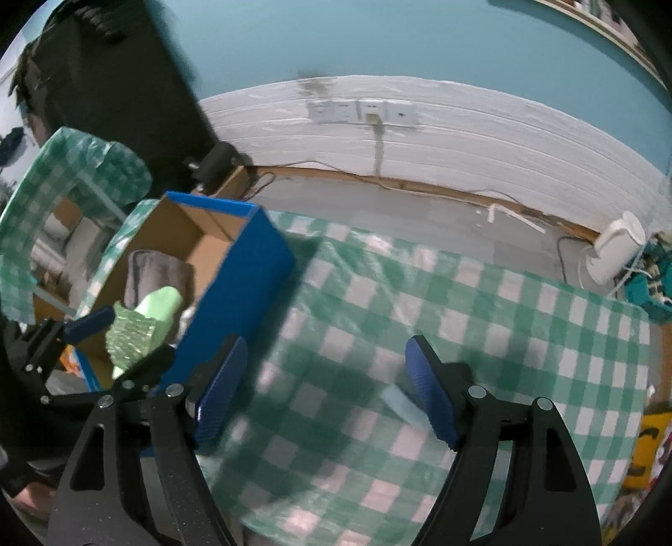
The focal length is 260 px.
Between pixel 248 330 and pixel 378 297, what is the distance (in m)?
0.157

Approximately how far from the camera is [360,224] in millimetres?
830

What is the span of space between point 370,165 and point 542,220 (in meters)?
0.656

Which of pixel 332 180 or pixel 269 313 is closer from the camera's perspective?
pixel 269 313

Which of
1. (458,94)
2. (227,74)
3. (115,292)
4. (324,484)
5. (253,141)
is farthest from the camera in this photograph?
(253,141)

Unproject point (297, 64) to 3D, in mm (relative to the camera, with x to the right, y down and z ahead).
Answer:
(-82, -603, 575)

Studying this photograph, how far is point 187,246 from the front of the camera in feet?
1.348

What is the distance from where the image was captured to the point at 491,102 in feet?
1.484

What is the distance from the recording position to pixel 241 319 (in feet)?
0.896

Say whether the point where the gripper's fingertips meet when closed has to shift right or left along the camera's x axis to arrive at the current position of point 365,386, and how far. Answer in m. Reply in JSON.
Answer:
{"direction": "right", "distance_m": 0.041}

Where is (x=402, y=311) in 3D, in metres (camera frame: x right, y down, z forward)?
(0.088, 0.045, 0.283)

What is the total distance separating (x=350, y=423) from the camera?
0.238m

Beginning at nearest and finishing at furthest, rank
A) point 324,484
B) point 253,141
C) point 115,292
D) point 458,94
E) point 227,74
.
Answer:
point 324,484, point 115,292, point 458,94, point 227,74, point 253,141

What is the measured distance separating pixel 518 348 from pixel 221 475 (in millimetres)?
375

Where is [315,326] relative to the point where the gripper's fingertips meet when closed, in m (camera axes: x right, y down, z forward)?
(-0.012, 0.025, 0.158)

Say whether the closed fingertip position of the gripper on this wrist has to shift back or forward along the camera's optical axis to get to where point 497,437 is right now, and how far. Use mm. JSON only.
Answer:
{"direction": "back", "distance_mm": 79}

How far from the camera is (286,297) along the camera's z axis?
1.020 ft

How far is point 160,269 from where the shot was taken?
1.093 ft

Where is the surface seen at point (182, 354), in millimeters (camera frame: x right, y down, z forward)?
(-130, 75, 201)

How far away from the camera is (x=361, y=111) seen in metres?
0.658

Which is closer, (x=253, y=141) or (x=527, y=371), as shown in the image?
(x=527, y=371)

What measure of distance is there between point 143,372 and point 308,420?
0.603ft

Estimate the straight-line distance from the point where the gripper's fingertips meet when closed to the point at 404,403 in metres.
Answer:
0.162

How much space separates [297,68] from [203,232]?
56.8 centimetres

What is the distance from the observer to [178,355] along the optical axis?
196 millimetres

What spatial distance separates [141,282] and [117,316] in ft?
0.211

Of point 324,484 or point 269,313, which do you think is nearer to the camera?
point 324,484
